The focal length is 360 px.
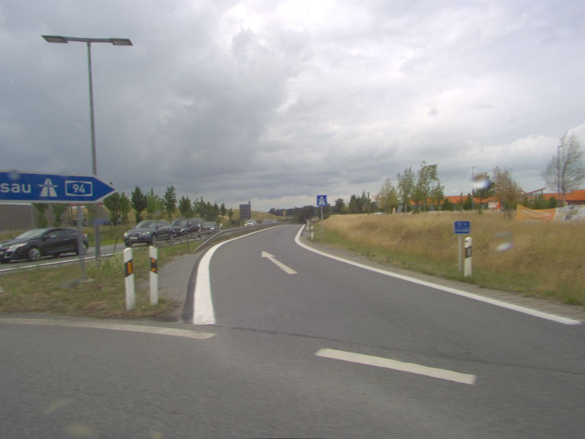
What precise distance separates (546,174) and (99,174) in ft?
129

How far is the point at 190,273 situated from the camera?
32.6ft

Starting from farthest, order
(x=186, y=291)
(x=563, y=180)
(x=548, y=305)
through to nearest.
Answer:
1. (x=563, y=180)
2. (x=186, y=291)
3. (x=548, y=305)

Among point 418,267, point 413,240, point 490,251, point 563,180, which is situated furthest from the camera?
point 563,180

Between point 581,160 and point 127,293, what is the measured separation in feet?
130

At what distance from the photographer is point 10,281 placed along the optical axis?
29.7 ft

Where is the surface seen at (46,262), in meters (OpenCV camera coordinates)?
(-9.45, 1.60, 13.58)

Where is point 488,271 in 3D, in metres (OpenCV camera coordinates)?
(5.22, 1.33, 9.67)

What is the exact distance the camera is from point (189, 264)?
1203 cm

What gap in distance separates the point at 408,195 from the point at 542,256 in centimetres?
3291

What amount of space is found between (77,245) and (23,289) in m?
9.95

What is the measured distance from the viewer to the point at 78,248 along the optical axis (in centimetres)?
1744

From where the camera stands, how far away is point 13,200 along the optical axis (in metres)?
8.60

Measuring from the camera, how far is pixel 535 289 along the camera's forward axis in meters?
7.17

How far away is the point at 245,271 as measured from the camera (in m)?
10.3

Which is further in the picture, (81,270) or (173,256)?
(173,256)

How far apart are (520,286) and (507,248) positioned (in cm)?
497

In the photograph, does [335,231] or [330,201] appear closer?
[330,201]

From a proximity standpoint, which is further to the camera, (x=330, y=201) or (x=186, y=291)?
(x=330, y=201)

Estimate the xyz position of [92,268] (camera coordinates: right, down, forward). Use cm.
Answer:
(-638, 150, 1130)

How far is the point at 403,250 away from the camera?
55.2 feet

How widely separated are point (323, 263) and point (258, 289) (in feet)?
14.9

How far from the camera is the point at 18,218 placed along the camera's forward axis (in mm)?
56208
